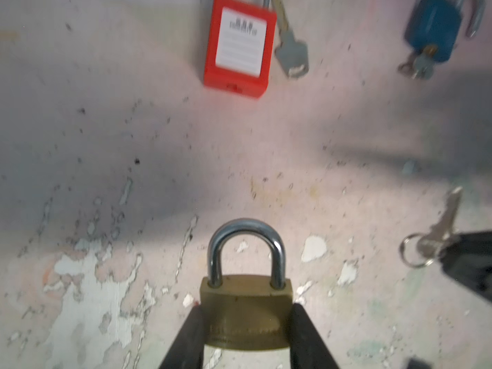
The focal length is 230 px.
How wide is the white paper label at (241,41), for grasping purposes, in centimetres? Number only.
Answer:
2.8
